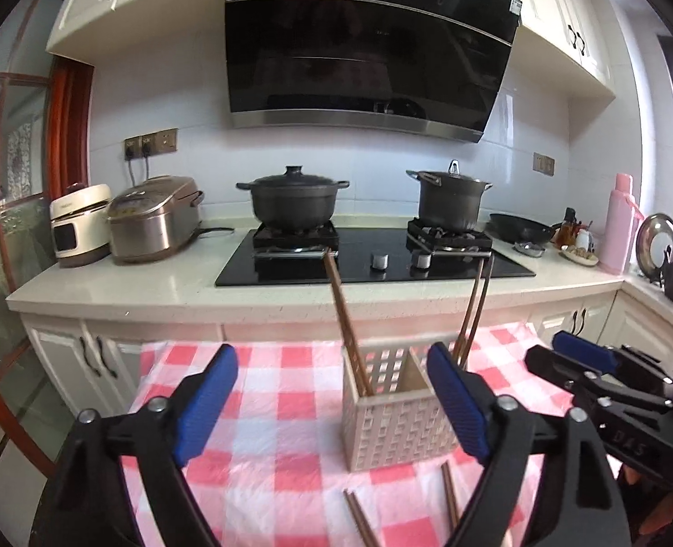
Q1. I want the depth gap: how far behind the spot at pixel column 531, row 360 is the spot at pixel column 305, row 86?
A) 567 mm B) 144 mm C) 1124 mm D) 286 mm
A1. A)

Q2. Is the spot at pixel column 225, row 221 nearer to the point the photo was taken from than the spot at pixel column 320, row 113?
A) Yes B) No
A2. B)

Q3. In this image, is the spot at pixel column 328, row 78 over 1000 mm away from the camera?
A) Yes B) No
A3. B)

